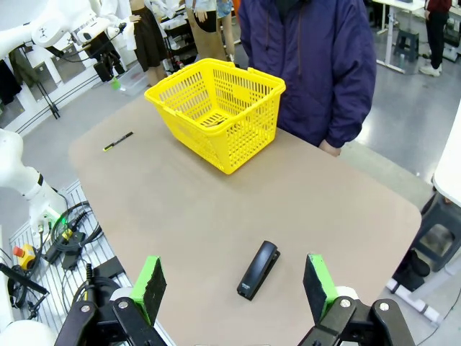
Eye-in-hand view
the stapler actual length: 4.5 inches
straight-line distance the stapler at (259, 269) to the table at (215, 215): 7.8 inches
